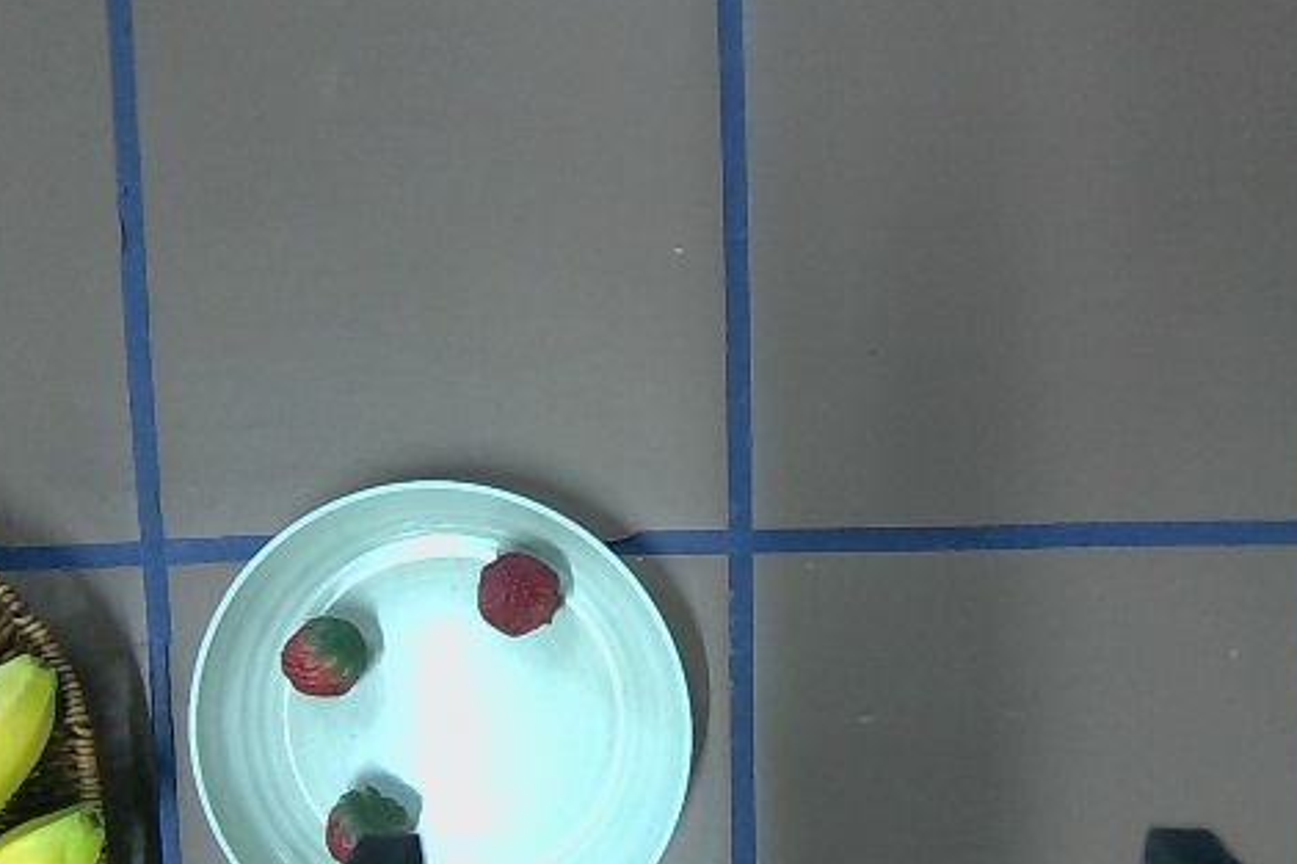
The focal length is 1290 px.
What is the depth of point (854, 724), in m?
0.525
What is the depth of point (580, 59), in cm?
50.1
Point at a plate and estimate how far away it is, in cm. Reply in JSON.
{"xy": [542, 793], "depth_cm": 52.6}
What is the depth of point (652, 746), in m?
0.517
